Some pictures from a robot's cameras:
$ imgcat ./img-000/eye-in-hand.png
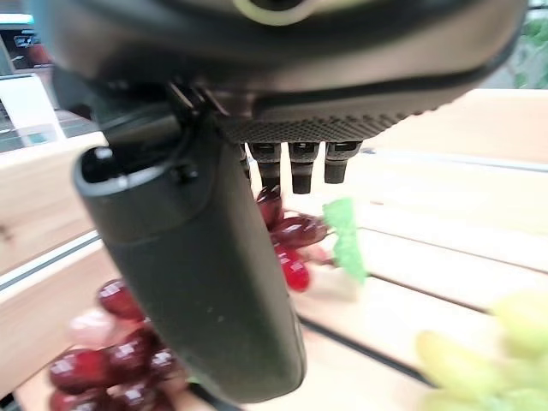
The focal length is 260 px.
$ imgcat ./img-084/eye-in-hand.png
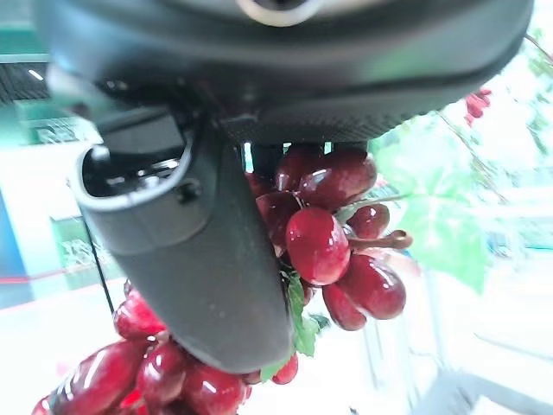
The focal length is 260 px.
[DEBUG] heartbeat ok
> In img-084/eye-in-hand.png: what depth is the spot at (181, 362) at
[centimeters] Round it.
9 cm
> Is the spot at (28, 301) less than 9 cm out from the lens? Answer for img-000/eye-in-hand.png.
No
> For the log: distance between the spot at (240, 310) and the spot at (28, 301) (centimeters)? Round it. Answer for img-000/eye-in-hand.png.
17 cm
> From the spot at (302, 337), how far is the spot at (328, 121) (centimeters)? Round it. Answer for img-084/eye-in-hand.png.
8 cm
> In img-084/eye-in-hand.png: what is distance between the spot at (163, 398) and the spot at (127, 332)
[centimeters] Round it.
3 cm
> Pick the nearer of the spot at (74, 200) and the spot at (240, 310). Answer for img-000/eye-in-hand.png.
The spot at (240, 310)
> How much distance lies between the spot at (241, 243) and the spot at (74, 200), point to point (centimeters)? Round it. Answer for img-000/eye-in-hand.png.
18 cm
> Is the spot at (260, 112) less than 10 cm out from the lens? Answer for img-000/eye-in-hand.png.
Yes
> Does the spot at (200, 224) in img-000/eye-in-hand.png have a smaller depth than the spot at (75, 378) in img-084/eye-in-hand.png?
Yes
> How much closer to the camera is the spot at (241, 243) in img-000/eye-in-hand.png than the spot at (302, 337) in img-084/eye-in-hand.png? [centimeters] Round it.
4 cm
